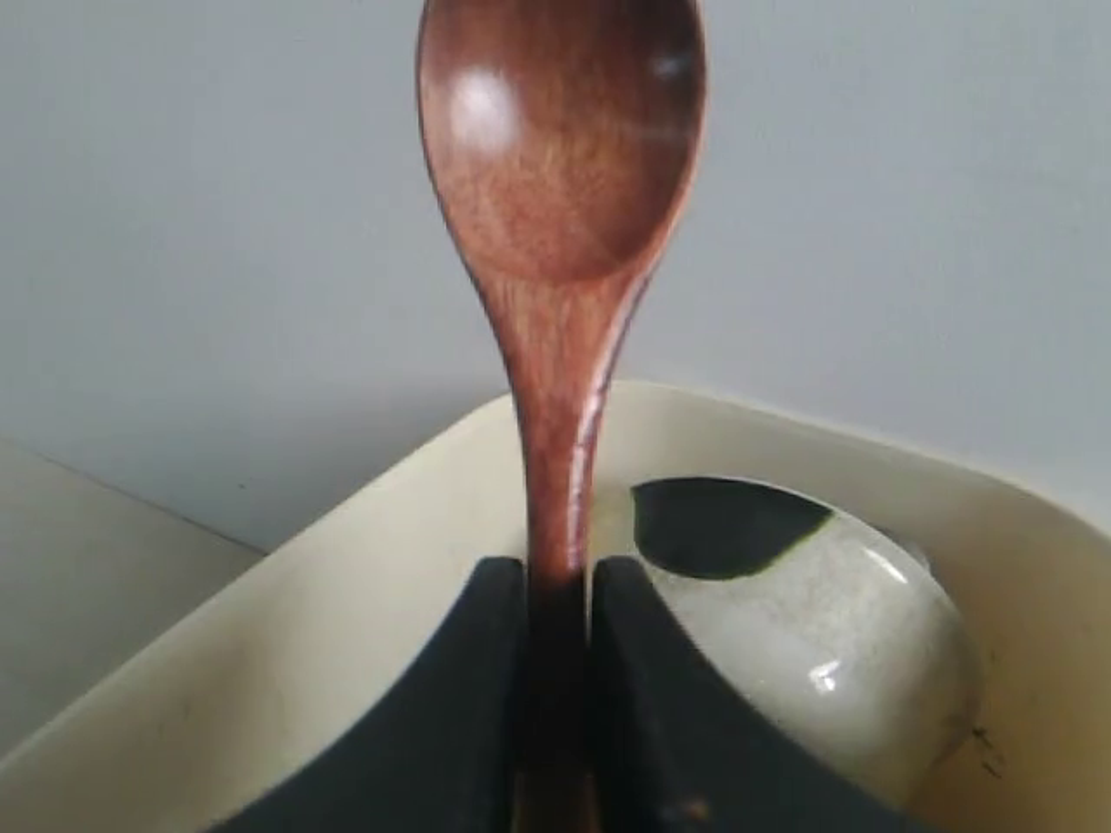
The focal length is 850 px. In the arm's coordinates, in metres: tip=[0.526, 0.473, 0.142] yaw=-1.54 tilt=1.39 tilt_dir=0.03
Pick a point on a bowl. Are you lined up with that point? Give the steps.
Bowl: pixel (818, 642)
Spot straight below the gripper: (562, 622)
Gap right in the image ≈ 0.066 m
Gap up in the image ≈ 0.062 m (measured in the arm's xy plane; from this camera angle, the point appears below the landing spot)
Image right, in the arm's axes = (cos(yaw), sin(yaw)) = (cos(-1.54), sin(-1.54)) = (0.031, -1.000)
Image up, in the arm's axes = (-sin(yaw), cos(yaw)) = (1.000, 0.031)
Move = gap right × image right + gap up × image up = 0.066 × (0.031, -1.000) + 0.062 × (1.000, 0.031) = (0.064, -0.064) m
Target = tip + move = (0.526, 0.473) + (0.064, -0.064) = (0.590, 0.409) m
Distance to move = √(0.064² + (-0.064)²) = 0.091 m
Lined up (within 0.02 m)? 0.091 ≥ 0.02, so no
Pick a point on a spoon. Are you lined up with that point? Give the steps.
Spoon: pixel (559, 139)
Spot straight below the gripper: (562, 622)
Gap right in the image ≈ -0.001 m
Gap up in the image ≈ 0.023 m
Image right, in the arm's axes = (cos(yaw), sin(yaw)) = (cos(-1.54), sin(-1.54)) = (0.031, -1.000)
Image up, in the arm's axes = (-sin(yaw), cos(yaw)) = (1.000, 0.031)
Move = gap right × image right + gap up × image up = -0.001 × (0.031, -1.000) + 0.023 × (1.000, 0.031) = (0.023, 0.002) m
Target = tip + move = (0.526, 0.473) + (0.023, 0.002) = (0.549, 0.475) m
Distance to move = √(0.023² + 0.002²) = 0.023 m
Lined up (within 0.02 m)? 0.023 ≥ 0.02, so no
